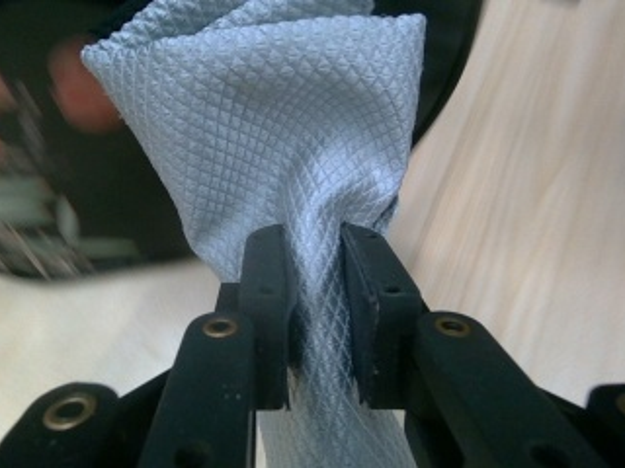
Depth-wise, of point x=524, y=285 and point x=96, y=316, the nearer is point x=96, y=316.
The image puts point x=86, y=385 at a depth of 5.8 cm.
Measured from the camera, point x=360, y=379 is 8.0 cm away.
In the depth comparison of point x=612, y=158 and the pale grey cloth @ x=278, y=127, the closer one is the pale grey cloth @ x=278, y=127.
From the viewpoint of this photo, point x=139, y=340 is 14.4 cm away.
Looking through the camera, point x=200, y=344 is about 6.3 cm away.
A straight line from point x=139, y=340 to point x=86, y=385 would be 9.2 cm long.
